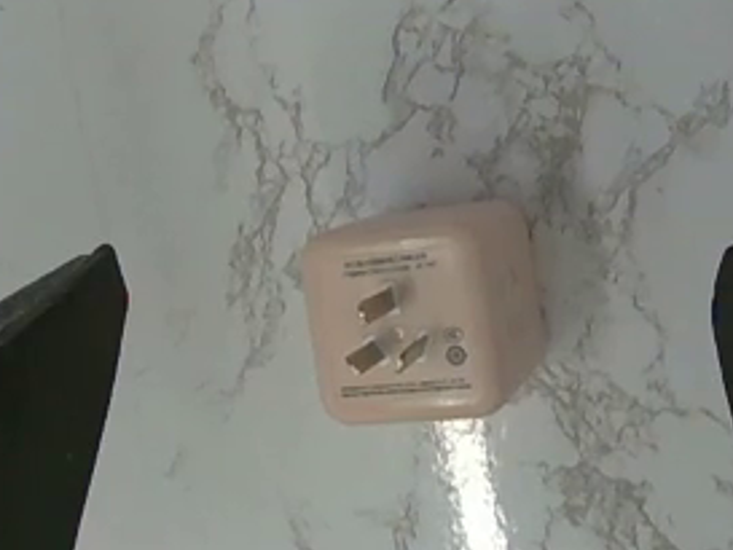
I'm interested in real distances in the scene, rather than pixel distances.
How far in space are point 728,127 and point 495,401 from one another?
0.368 ft

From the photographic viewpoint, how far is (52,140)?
1.355 feet

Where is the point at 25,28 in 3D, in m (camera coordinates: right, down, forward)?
(-0.135, -0.098, 0.414)

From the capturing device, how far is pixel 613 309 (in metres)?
0.335

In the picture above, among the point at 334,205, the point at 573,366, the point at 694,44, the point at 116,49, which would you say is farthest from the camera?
the point at 116,49

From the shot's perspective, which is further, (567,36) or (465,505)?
(465,505)

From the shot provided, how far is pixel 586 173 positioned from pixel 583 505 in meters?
0.107

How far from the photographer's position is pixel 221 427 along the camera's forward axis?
39.5cm

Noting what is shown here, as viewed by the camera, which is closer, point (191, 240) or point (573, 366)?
point (573, 366)

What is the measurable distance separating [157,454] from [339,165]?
0.427 ft

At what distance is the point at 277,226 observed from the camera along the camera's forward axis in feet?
1.241

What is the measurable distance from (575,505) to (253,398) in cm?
11.9

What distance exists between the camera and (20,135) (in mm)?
419

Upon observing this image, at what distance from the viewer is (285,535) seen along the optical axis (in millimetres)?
388

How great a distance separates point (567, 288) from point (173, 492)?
0.168 meters

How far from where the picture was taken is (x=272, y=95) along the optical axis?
375mm

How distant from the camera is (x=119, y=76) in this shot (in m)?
0.399

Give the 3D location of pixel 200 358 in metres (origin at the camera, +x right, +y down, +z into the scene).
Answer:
(-0.060, 0.029, 0.395)

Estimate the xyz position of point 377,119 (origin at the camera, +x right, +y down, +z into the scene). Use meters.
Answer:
(0.004, -0.054, 0.360)

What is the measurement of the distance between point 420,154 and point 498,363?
0.091m

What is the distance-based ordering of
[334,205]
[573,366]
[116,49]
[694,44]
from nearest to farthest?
[694,44] → [573,366] → [334,205] → [116,49]

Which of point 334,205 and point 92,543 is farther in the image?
point 92,543

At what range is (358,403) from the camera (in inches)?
12.16
